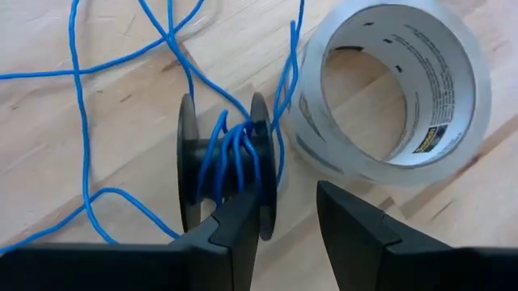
If a tool sits on the right side of the tape roll at (396, 90) in the camera's view and pushes it sideways, will the tape roll at (396, 90) move away from the gripper?
no
To bring the tape roll at (396, 90) into the middle of the view after focusing on the small black spool at (222, 173), should I tell the operator to pan left or right?
right
With y growing downward, would a filter keeping objects whose y is smaller than the y of the small black spool at (222, 173) keep the tape roll at (396, 90)?
yes
Rebuilding this photo as paper cutout layers, should the tape roll at (396, 90) be placed in front of the small black spool at (222, 173)?
no
If the small black spool at (222, 173) and the tape roll at (396, 90) were slid sideways until both sat on one line of sight from the camera, which would block the view of the other, the tape roll at (396, 90) or the small black spool at (222, 173)?
the small black spool
